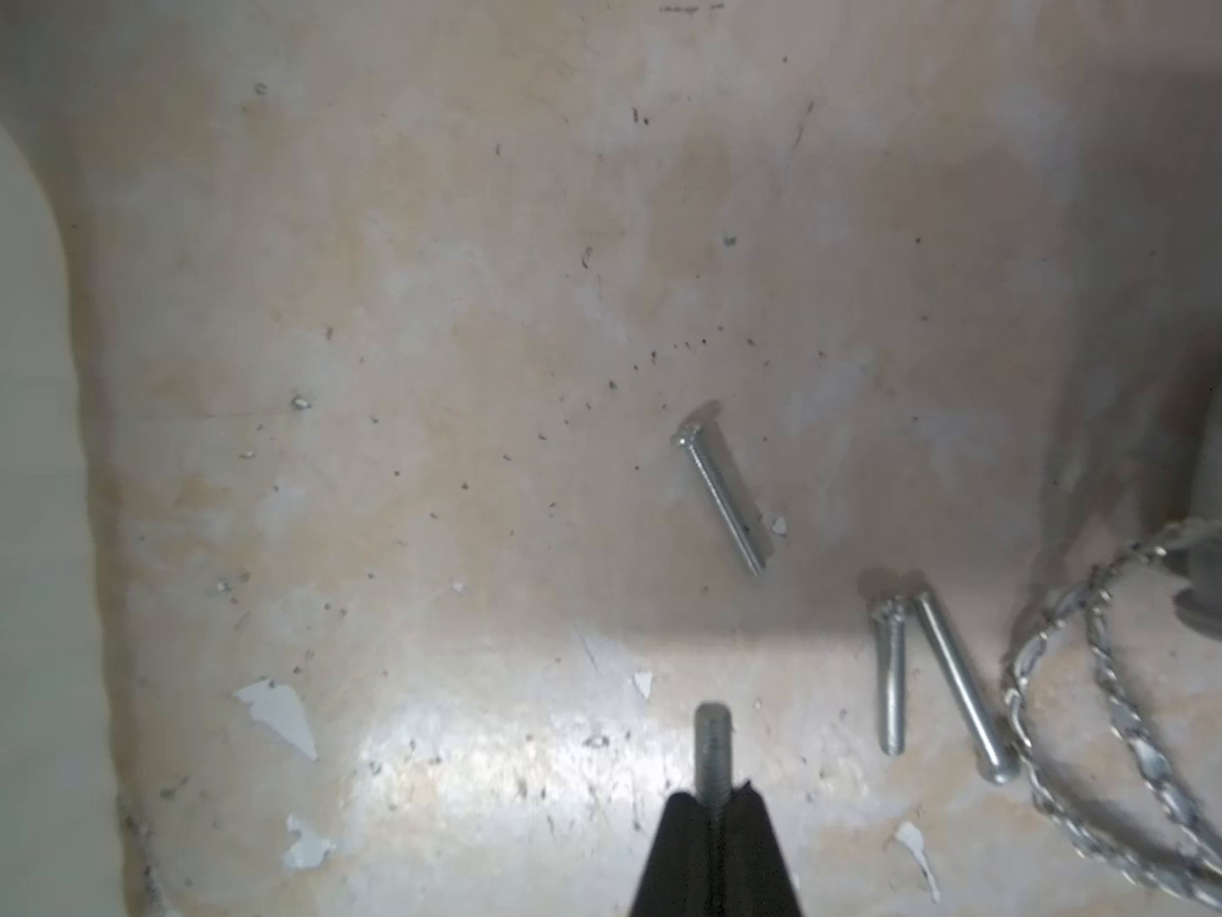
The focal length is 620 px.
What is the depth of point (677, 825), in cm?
8.4
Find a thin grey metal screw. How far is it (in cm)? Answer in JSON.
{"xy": [688, 439], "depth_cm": 12.8}
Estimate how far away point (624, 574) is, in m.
0.13
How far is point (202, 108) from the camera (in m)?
0.12
